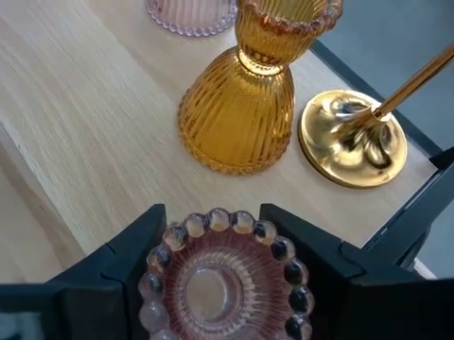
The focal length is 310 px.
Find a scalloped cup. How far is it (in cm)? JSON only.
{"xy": [224, 291], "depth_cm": 6.8}
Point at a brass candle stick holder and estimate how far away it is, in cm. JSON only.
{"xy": [353, 140], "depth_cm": 17.4}
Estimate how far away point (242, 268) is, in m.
0.070
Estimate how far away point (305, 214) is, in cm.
16.7
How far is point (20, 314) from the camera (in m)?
0.034
